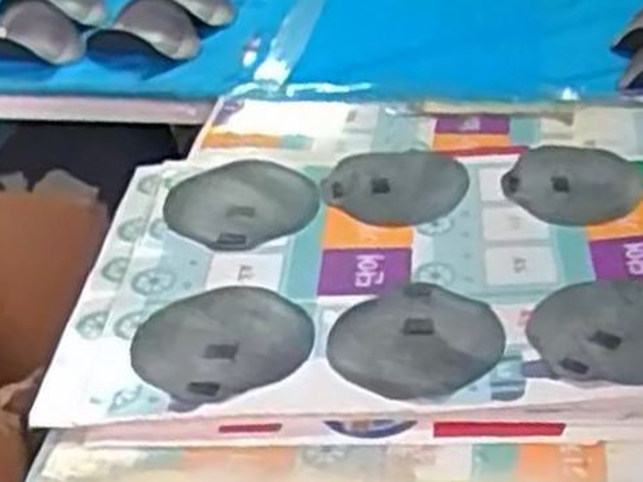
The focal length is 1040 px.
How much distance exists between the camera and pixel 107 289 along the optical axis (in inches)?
41.17

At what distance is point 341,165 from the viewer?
1.166m

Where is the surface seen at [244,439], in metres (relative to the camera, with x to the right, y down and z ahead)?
(-0.060, 0.161, 0.863)

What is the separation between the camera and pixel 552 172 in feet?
3.740

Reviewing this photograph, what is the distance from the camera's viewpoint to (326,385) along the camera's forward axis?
89.4 cm

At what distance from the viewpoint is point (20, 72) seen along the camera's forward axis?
59.06 inches

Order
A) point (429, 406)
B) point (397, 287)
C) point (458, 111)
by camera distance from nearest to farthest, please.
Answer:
point (429, 406)
point (397, 287)
point (458, 111)

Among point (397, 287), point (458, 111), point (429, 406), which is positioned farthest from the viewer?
point (458, 111)

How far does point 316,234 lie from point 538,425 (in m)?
0.346

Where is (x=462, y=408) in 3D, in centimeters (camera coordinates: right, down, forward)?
(11.5, 13.8, 84.8)

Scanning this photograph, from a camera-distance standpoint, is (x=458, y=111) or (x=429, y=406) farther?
(x=458, y=111)

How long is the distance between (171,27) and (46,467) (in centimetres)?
80.2

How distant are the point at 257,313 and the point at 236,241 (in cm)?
13.1

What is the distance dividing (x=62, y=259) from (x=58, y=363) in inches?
23.34

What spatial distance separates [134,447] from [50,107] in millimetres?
758

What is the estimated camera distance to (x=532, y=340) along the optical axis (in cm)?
90.7

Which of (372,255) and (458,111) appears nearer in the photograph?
(372,255)

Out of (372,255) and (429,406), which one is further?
(372,255)

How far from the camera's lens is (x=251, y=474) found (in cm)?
82.8

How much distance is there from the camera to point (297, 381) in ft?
2.966

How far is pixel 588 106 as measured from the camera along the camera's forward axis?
1257mm

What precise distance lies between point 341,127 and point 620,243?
0.448 metres

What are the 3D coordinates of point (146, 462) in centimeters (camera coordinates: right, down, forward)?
(-13.4, 17.5, 85.5)
